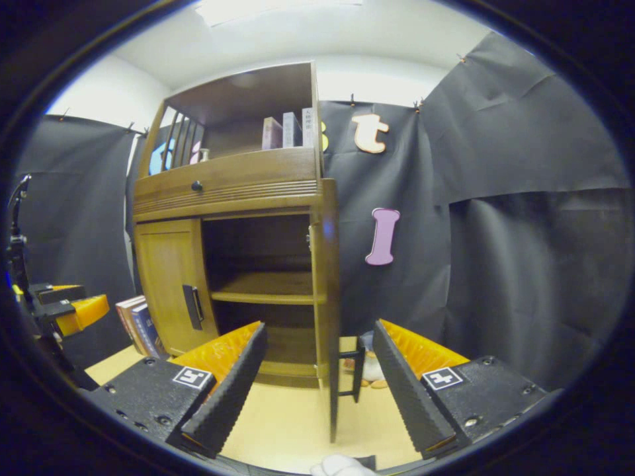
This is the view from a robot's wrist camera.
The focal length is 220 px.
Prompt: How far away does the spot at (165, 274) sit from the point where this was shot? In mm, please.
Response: 479 mm

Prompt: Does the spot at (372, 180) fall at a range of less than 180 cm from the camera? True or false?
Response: true

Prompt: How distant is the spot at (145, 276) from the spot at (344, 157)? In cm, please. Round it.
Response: 100 cm

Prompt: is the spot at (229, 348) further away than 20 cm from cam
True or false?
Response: false

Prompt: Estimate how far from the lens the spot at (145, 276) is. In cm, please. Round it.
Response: 48 cm

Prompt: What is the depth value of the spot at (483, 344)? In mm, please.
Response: 498 mm

